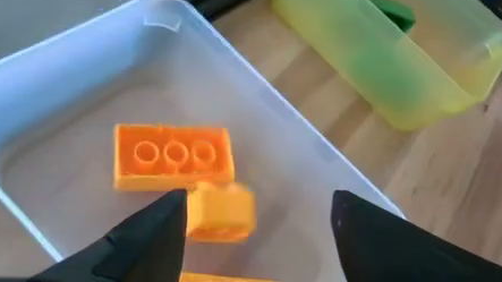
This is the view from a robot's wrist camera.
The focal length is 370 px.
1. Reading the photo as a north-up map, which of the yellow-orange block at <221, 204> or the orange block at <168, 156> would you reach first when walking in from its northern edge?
the orange block
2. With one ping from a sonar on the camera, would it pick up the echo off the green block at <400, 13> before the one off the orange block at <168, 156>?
no
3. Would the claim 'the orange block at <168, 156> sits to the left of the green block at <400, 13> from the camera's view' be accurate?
yes
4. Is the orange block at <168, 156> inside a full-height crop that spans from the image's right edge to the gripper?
no
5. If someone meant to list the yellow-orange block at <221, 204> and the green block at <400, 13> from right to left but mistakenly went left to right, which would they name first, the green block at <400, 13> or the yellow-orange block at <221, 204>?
the yellow-orange block
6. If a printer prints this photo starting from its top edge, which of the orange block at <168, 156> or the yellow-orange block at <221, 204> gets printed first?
the orange block
